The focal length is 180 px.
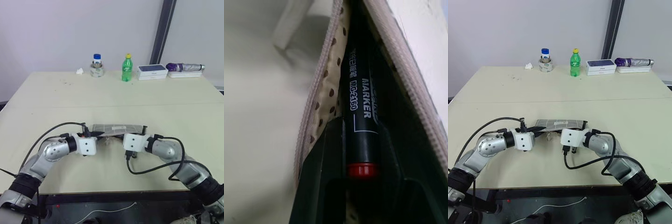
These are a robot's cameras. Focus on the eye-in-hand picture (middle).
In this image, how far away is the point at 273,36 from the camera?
11.6cm

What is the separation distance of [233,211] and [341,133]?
2.23 inches

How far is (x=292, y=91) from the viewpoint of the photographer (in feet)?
0.379

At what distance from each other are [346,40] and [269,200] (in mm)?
87

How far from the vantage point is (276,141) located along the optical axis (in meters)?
0.099

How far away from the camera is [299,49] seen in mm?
128

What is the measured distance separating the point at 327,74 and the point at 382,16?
0.107 ft

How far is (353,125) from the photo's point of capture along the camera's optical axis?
0.084 m

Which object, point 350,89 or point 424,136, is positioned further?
point 350,89

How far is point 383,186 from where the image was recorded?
0.066 m

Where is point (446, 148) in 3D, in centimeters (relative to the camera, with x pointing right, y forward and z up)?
(3.6, 5.9, -1.2)

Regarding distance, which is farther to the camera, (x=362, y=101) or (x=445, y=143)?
(x=362, y=101)

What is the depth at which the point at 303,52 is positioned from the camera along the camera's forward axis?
12.9 cm

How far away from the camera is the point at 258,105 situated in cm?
9.9

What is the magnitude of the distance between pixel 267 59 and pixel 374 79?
0.064 m

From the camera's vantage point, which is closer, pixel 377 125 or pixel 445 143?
pixel 445 143

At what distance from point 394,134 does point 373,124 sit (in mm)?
12

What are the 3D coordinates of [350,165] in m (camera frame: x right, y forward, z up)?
(0.006, 0.074, -0.021)

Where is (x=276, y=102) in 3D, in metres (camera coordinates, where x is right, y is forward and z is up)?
(-0.034, 0.106, 0.005)

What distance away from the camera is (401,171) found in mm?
60

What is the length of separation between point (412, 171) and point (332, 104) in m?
0.048
